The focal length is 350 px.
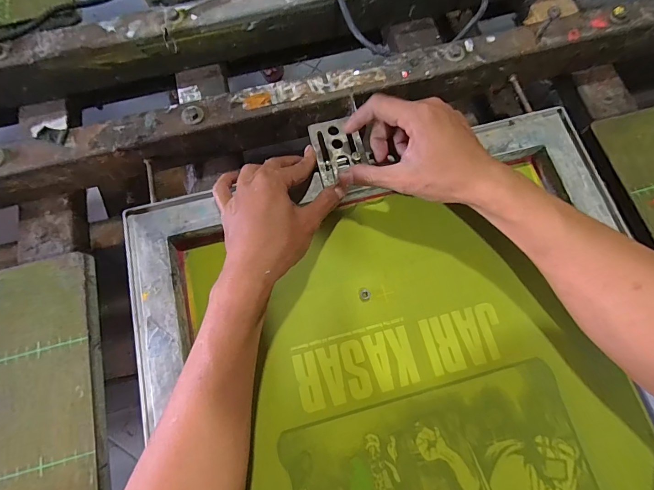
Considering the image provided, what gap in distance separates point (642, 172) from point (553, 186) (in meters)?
0.109

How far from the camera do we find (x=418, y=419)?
1.036 ft

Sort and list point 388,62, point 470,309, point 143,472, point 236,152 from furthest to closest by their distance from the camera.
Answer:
point 236,152 > point 388,62 > point 470,309 > point 143,472

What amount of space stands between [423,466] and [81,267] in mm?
383

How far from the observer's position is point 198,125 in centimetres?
36.1

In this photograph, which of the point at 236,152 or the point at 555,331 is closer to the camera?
the point at 555,331

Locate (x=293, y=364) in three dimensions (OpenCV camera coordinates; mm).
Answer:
(-32, 113, 332)

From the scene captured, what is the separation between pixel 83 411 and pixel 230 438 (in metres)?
0.173

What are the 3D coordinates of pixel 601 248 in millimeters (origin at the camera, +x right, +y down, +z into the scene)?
(216, 3, 270)

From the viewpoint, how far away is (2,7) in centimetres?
46.5

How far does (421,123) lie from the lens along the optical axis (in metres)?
0.291

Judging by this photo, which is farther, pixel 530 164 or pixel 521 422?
pixel 530 164

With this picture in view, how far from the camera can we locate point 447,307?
343 mm

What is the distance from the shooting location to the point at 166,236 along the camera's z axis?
0.345 meters

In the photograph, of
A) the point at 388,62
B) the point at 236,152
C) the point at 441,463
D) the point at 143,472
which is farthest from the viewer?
the point at 236,152

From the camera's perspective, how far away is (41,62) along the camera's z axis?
40.0cm

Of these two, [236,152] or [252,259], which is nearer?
[252,259]

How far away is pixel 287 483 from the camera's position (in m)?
0.305

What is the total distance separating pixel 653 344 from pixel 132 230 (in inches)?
17.93

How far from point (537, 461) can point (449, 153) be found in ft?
0.913

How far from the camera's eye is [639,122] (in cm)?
38.7

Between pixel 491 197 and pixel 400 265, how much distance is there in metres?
0.110

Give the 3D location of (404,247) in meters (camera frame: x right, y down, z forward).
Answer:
(0.081, 0.003, 0.362)
